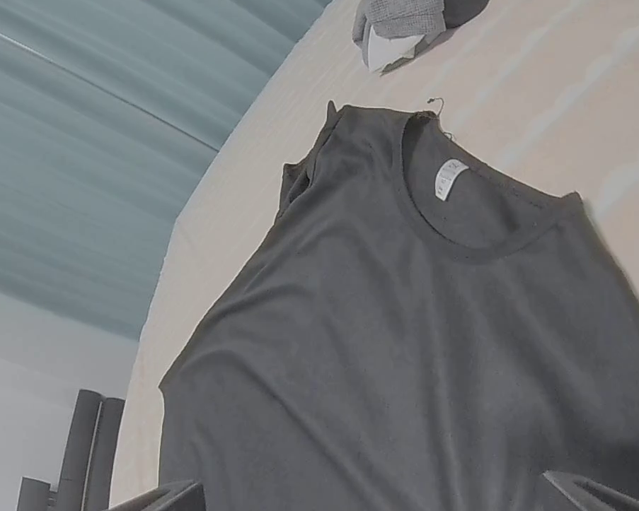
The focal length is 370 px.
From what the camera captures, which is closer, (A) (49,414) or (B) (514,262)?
(B) (514,262)

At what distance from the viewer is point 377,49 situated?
42.0 cm

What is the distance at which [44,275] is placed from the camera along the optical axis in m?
2.11

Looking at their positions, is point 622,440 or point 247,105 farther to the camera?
point 247,105

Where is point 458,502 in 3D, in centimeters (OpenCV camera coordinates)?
(6.4, 11.6, 14.0)

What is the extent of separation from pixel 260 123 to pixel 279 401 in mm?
851

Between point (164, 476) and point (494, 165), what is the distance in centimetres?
57.1

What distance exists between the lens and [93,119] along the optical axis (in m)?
1.57

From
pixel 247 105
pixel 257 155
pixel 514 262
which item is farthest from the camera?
pixel 247 105

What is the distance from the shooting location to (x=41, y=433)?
6.083ft

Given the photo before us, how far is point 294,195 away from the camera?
461 millimetres

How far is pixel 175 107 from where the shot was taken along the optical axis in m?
1.59

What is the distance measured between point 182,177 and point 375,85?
62.59 inches

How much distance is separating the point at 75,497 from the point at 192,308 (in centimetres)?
189.8

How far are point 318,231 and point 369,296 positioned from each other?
0.13 meters

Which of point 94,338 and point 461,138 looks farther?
point 94,338

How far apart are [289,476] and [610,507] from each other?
0.24m

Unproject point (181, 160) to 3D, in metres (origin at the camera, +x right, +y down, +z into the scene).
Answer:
(-0.683, -0.474, 1.767)

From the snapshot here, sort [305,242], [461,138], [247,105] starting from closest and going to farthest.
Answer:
[461,138]
[305,242]
[247,105]

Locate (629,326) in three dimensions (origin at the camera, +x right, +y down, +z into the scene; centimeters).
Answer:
(12.9, 2.6, 11.9)

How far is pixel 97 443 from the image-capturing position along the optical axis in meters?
1.88

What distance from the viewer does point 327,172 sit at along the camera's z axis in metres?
0.40

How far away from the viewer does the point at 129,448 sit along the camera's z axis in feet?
2.47
